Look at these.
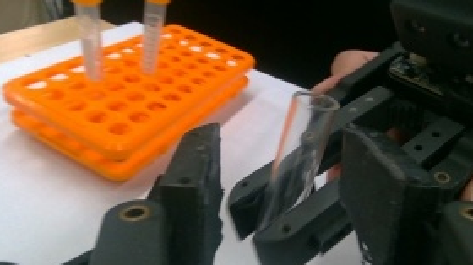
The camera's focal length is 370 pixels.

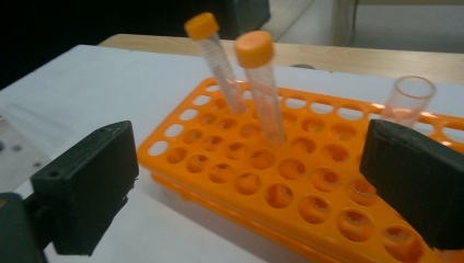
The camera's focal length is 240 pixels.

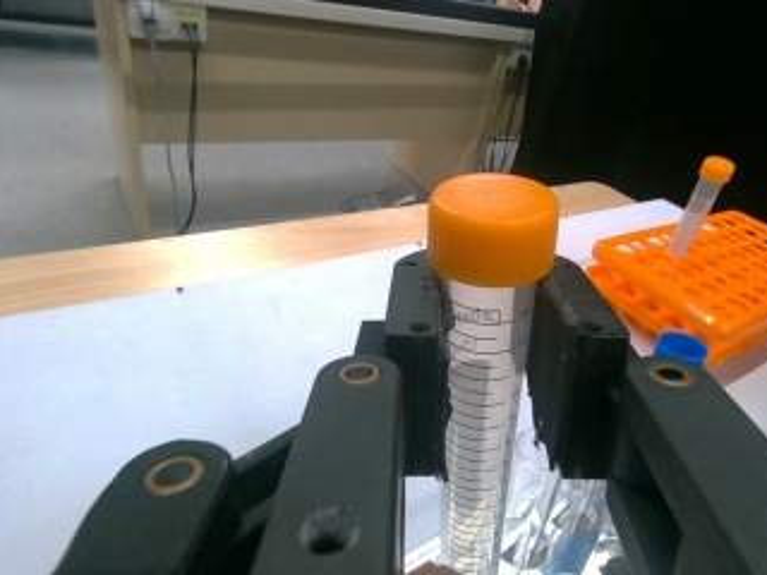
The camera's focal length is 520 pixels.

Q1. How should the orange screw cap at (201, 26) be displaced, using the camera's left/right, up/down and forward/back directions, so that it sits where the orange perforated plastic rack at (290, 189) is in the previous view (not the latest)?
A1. Right: 5.9 cm, down: 10.9 cm, back: 0.9 cm.

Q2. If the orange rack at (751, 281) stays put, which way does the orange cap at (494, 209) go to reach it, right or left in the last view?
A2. Right.

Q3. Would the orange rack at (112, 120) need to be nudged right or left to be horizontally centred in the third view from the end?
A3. Right.

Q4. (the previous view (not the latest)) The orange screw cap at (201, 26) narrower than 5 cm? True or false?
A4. True.

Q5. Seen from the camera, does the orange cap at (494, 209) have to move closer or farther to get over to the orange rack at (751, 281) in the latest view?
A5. Farther.

